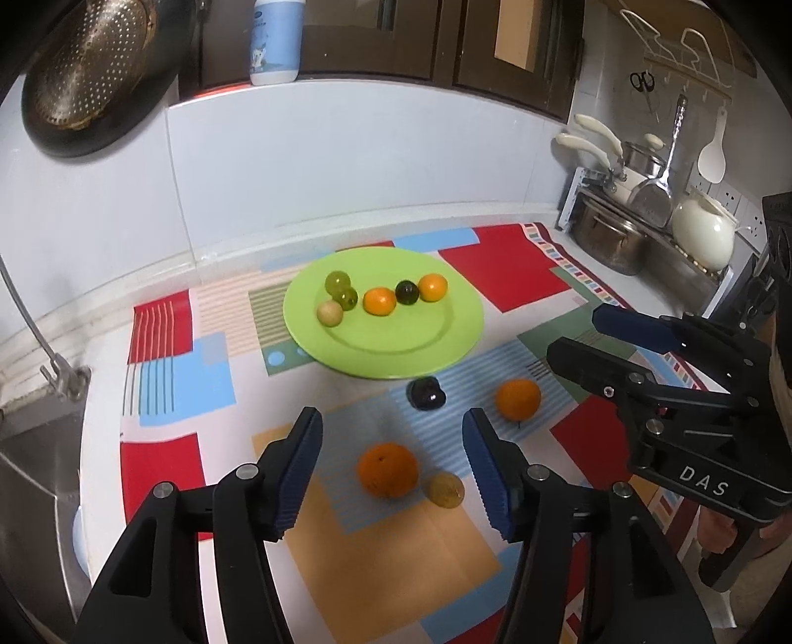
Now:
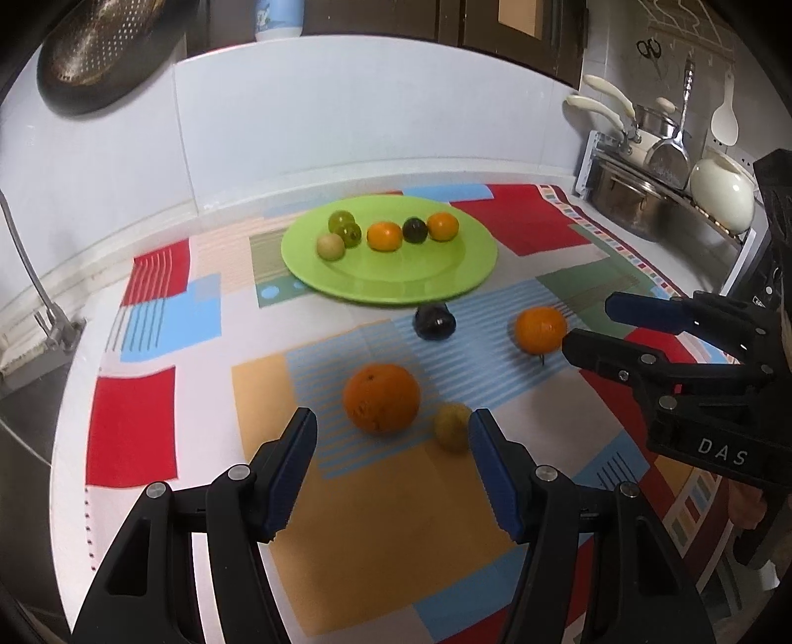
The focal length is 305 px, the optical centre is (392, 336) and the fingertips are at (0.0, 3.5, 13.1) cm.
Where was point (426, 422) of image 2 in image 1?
[423, 487]
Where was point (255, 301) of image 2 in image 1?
[263, 367]
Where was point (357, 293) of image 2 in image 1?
[356, 365]
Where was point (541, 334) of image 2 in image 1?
[520, 406]
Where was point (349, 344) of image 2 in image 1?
[353, 415]
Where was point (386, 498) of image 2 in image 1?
[393, 547]
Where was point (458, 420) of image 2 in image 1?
[449, 487]
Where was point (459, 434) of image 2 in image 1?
[450, 498]
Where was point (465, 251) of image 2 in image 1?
[453, 314]
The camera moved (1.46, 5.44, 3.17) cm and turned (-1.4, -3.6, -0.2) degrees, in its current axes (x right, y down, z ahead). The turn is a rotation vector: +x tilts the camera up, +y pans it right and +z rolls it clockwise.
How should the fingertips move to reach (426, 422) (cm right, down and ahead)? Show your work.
In image 1: (423, 487)
Lens distortion: too large to triangulate
Estimated depth: about 17.9 cm
Right of the camera: about 2.1 cm
Down from the camera: about 5.2 cm
Offset = (right, down, depth) - fingertips = (2.1, 5.2, 17.9) - (0.0, 3.5, 13.1) = (2.1, 1.7, 4.8) cm
If I closed now, would that point be between the fingertips? no
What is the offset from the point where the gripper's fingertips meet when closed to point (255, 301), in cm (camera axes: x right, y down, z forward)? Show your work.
In image 1: (263, 367)
Lens distortion: too large to triangulate
Estimated depth: about 25.1 cm
Right of the camera: about -12.2 cm
Down from the camera: about -3.1 cm
Offset = (right, down, depth) - fingertips = (-12.2, -3.1, 25.1) - (0.0, 3.5, 13.1) = (-12.2, -6.6, 12.0) cm
If I closed now, would that point be between the fingertips? no
